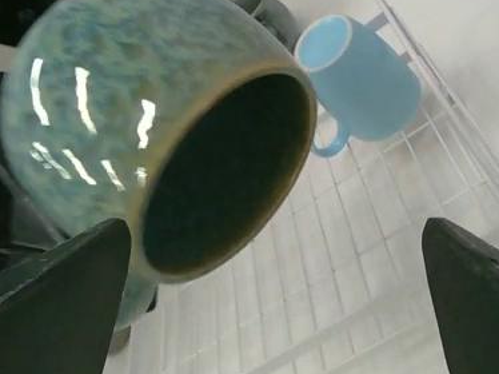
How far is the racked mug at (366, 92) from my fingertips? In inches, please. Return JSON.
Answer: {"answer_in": 12.0}
